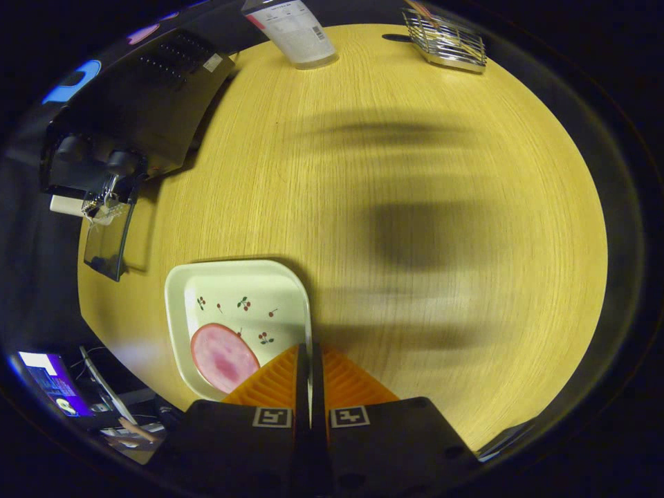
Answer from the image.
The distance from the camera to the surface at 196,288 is 18 cm.
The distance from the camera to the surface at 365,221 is 14 cm.
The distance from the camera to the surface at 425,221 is 13 cm.
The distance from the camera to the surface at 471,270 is 12 cm.
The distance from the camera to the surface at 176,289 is 18 cm.
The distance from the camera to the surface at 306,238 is 16 cm.
